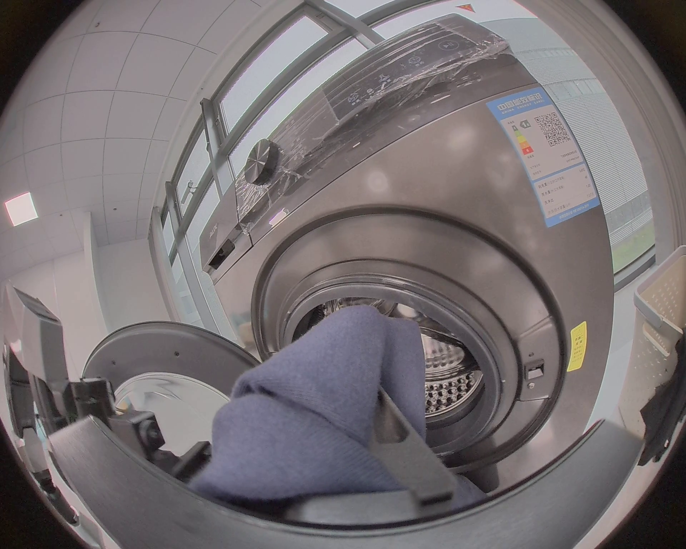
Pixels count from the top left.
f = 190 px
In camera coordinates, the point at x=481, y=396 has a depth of 19.3 cm.
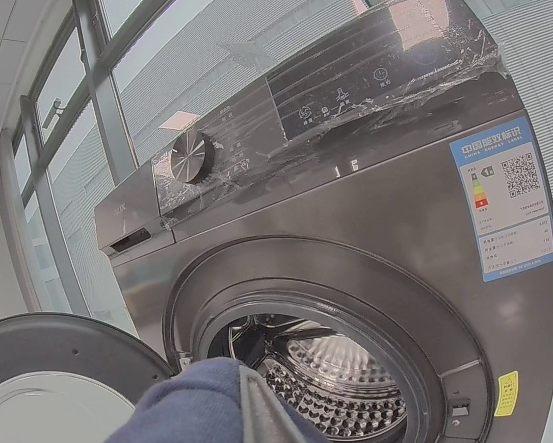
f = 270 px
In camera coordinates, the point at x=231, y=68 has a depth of 111.3 cm.
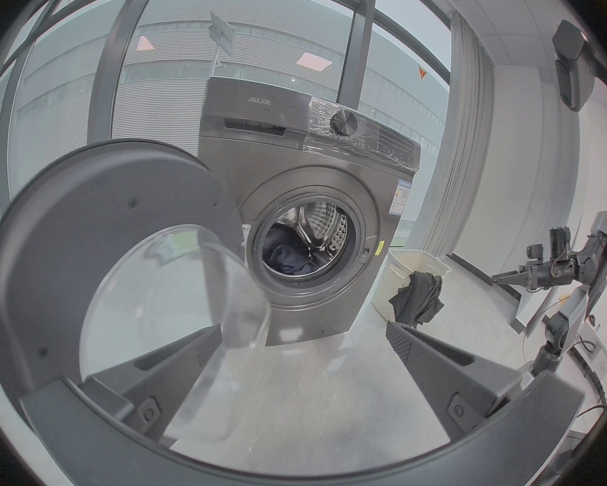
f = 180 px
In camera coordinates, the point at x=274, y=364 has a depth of 58.4 cm.
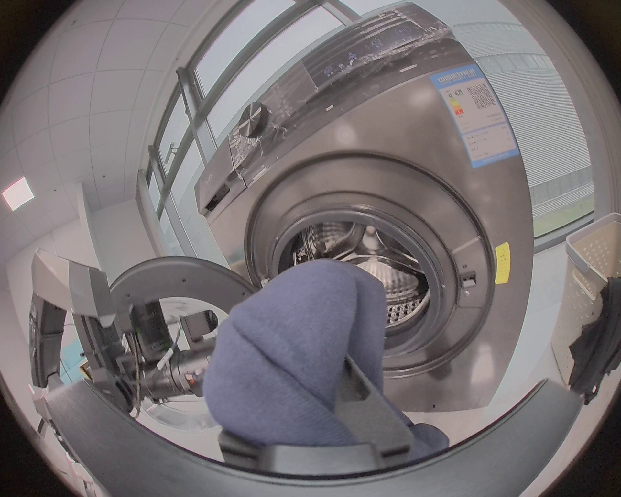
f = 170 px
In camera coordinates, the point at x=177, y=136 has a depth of 146.8 cm.
